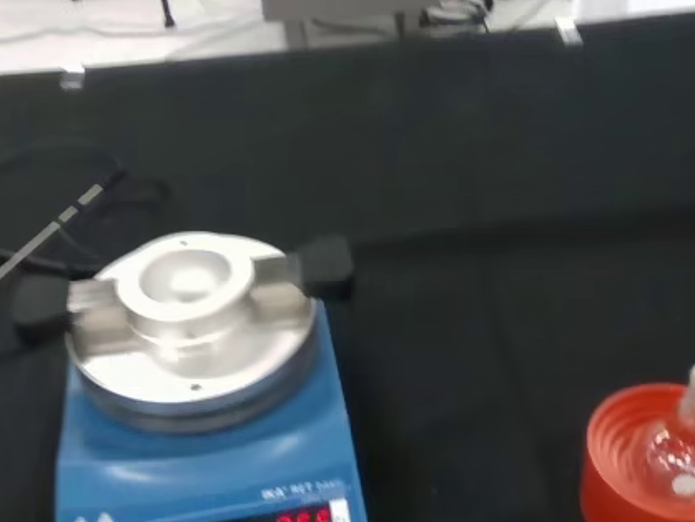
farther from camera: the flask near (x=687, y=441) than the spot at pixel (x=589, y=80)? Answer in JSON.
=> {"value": false}
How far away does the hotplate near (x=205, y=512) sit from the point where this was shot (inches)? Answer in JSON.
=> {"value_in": 21.0}
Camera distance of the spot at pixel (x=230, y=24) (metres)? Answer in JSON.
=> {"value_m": 2.675}
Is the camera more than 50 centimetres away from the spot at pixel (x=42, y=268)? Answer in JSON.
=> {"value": true}
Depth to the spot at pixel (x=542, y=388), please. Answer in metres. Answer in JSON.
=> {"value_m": 0.651}
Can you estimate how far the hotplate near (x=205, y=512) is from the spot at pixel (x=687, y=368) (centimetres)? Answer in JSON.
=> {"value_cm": 32.5}
